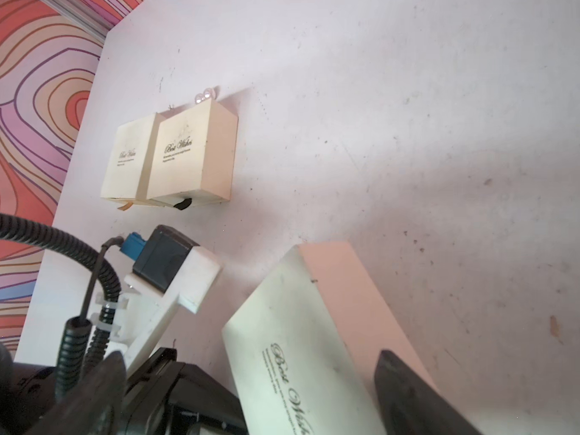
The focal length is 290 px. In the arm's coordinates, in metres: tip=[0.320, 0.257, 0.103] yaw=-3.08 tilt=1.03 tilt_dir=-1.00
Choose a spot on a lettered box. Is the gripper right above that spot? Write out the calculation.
Lettered box: at (295, 369)
Spot straight below the gripper: (295, 361)
Gap right in the picture ≈ 0.000 m
Gap up in the picture ≈ -0.003 m
Picture right, in the arm's axes = (cos(yaw), sin(yaw)) = (cos(-3.08), sin(-3.08)) = (-0.998, -0.062)
Picture up, in the arm's axes = (-sin(yaw), cos(yaw)) = (0.062, -0.998)
Move = gap right · picture right + gap up · picture up = 0.000 · (-0.998, -0.062) + (-0.003) · (0.062, -0.998) = (0.000, 0.003) m
Target = tip + move = (0.320, 0.257) + (0.000, 0.003) = (0.320, 0.260) m
Length of the move = √(0.000² + 0.003²) = 0.003 m
Lined up (within 0.02 m)? 0.003 < 0.02, so yes
